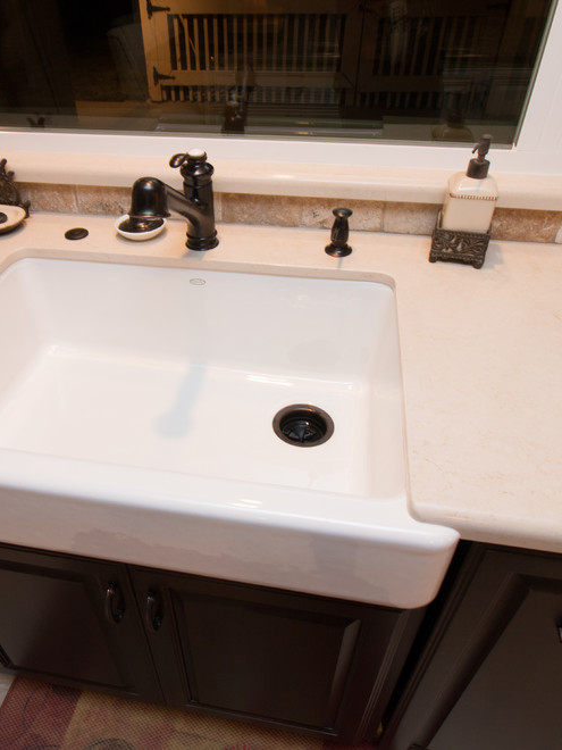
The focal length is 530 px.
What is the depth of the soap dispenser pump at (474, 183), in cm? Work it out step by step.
Edges: (486, 134), (462, 232)
Physical size: about 16.4 cm
Apparent size = sqrt((486 - 462)^2 + (232 - 134)^2) = 101 px
Depth = focal length * physical size / apparent size = 530 * 16.4 / 101 = 86.1 cm
